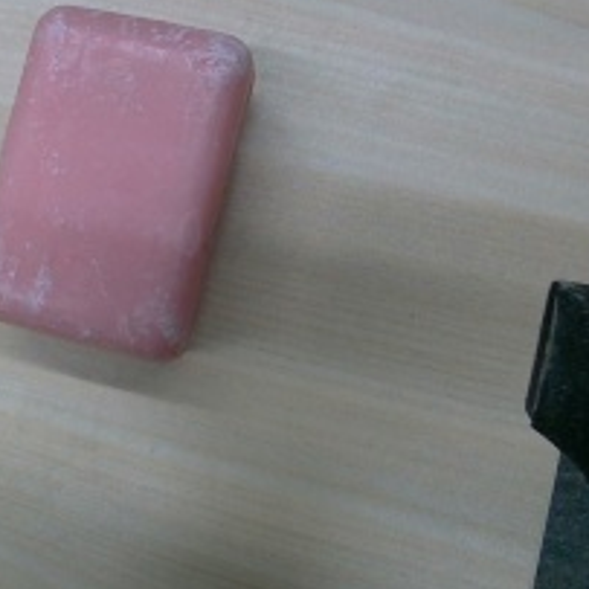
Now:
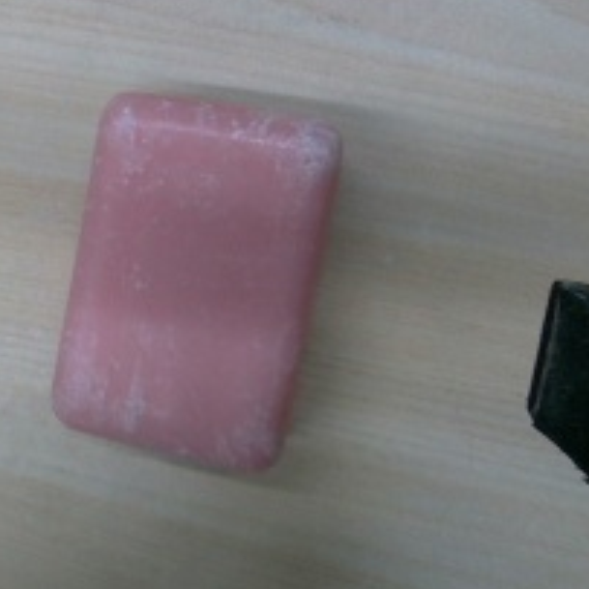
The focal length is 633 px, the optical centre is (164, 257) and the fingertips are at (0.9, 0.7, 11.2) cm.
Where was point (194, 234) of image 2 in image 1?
[110, 126]
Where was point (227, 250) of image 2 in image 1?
[140, 142]
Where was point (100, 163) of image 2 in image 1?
[31, 62]
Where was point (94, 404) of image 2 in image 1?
[4, 285]
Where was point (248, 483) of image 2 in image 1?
[154, 398]
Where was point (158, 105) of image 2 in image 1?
[87, 14]
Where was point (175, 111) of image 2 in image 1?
[103, 20]
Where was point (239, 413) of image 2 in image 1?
[140, 293]
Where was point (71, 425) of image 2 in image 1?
out of view
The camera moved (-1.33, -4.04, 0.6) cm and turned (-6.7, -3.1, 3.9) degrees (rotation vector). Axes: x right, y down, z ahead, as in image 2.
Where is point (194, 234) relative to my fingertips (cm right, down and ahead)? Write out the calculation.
Match in image 1: (110, 126)
Lens distortion: small
Without the rotation = (110, 126) rotated by (6.7, 3.1, -3.9) degrees = (132, 50)
Parallax in y = 50 − 234 = -184 px
Pixels from centre = 50 − 257 = -207 px
Depth = (focal length × move down − pixels from centre × move ahead) / parallax = (633 × (-4.04) − (-207) × 0.6) / (-184) = (-2557.32 − (-124.2)) / (-184) = -2433.12 / (-184) = 13.2 cm
Right of the camera = (x − centre x) × depth / focal length = (194 − 164) × 13.2 / 633 = 0.6 cm
Down from the camera = (y − centre y) × depth / focal length = (234 − 257) × 13.2 / 633 = -0.5 cm
Offset = (right, down, depth) − fingertips = (0.6, -0.5, 13.2) − (0.9, 0.7, 11.2) = (-0.3, -1.2, 2.0) cm
Would the fingertips close on that exact spot? no
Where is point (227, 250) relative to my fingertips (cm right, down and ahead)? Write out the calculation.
Match in image 1: (140, 142)
Lens distortion: small
Without the rotation = (140, 142) rotated by (6.7, 3.1, -3.9) degrees = (164, 64)
Parallax in y = 64 − 250 = -186 px
Pixels from centre = 64 − 257 = -193 px
Depth = (focal length × move down − pixels from centre × move ahead) / parallax = (633 × (-4.04) − (-193) × 0.6) / (-186) = (-2557.32 − (-115.8)) / (-186) = -2441.52 / (-186) = 13.1 cm
Right of the camera = (x − centre x) × depth / focal length = (227 − 164) × 13.1 / 633 = 1.3 cm
Down from the camera = (y − centre y) × depth / focal length = (250 − 257) × 13.1 / 633 = -0.1 cm
Offset = (right, down, depth) − fingertips = (1.3, -0.1, 13.1) − (0.9, 0.7, 11.2) = (0.4, -0.8, 1.9) cm
Would the fingertips close on that exact spot? no
